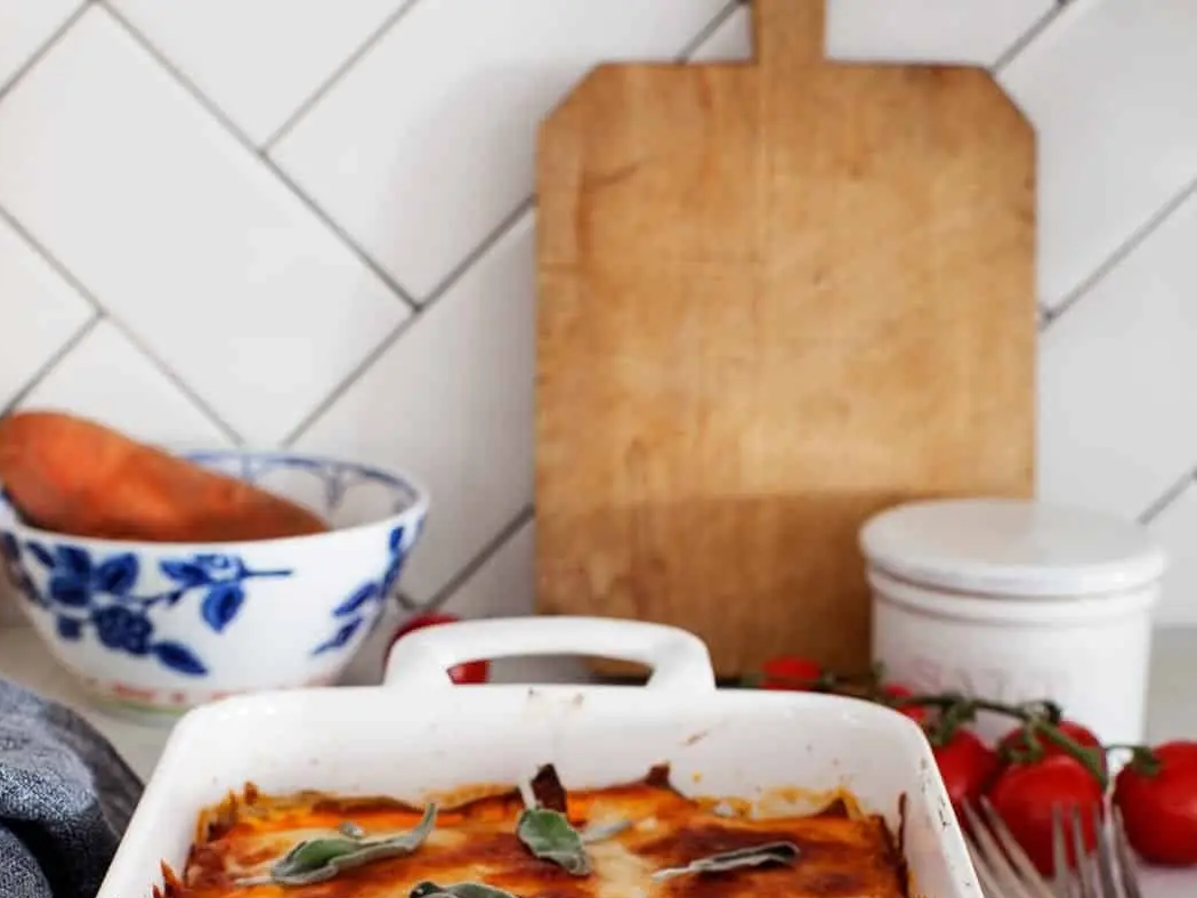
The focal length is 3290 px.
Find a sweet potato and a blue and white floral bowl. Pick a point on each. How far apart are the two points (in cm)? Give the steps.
Sweet potato: pixel (131, 488), depth ≈ 116.1 cm
Blue and white floral bowl: pixel (218, 588), depth ≈ 111.4 cm
Gap in the image plane ≈ 5.3 cm
Depth gap = 116.1 − 111.4 = 4.7 cm
Straight-line distance = √(gap in the image plane² + depth gap²) = √(5.3² + 4.7²) = 7.1 cm
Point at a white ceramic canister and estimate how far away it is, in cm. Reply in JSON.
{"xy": [1017, 605], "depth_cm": 109.3}
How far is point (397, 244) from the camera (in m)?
1.24
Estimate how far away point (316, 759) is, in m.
0.96
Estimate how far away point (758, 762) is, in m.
0.95
